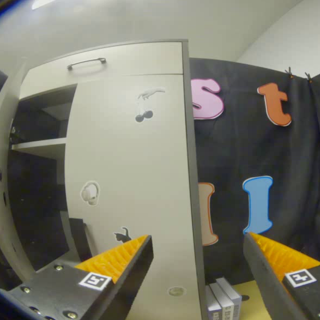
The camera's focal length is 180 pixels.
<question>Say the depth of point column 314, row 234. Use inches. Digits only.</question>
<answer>21.9</answer>
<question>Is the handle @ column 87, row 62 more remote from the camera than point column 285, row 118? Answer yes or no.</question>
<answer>No</answer>
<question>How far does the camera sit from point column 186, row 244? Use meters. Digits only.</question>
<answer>0.312</answer>
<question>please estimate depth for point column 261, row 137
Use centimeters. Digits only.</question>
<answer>65.0</answer>
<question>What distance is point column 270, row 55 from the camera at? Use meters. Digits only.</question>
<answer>1.191</answer>
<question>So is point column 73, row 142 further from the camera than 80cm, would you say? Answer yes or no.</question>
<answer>No</answer>
